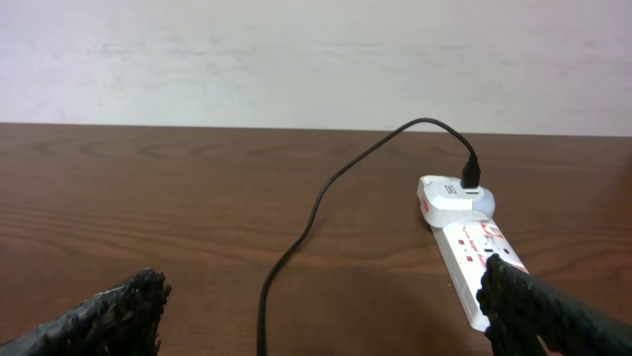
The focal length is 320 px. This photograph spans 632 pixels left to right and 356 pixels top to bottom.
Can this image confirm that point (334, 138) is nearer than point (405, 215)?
No

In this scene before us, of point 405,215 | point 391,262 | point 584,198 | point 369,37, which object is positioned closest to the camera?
point 391,262

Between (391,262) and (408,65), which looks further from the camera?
(408,65)

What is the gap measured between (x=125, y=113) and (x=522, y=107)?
29.65 inches

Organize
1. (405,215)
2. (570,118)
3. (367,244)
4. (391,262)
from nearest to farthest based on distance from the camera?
1. (391,262)
2. (367,244)
3. (405,215)
4. (570,118)

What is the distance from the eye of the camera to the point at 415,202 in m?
0.42

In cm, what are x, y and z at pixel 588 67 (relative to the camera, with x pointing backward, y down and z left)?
(-54.1, -18.5, -46.9)

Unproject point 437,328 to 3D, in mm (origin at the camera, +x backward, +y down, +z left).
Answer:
(-263, 125, -103)

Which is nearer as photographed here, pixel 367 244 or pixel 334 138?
pixel 367 244

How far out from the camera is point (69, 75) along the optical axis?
1.950 feet

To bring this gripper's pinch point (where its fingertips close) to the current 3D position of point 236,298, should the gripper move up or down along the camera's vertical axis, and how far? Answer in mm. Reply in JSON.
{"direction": "down", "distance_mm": 75}

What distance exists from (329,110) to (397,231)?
12.09 inches

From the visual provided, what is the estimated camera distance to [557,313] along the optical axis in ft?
0.22

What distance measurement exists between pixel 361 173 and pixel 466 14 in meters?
0.31

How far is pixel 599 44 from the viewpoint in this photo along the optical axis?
1.711ft

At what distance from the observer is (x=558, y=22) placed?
1.668 ft

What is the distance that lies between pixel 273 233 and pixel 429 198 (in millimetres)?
174

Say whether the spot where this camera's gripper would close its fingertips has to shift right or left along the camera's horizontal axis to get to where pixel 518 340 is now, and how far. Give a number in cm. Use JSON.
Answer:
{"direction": "right", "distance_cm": 5.2}

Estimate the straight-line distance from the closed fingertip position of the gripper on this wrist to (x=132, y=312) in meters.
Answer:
0.05

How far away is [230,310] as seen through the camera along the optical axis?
27.9 centimetres

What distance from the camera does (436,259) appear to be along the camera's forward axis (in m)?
0.33

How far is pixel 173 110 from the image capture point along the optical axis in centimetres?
61.6

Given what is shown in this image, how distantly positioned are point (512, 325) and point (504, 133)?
62.4 cm

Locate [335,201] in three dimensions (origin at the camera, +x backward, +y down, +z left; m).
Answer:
(-0.419, 0.032, -0.029)

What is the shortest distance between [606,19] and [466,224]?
46.2 centimetres

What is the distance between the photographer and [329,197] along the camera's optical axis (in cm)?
42.8

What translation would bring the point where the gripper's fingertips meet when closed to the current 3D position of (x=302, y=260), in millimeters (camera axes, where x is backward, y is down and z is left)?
(-234, 51, 11)
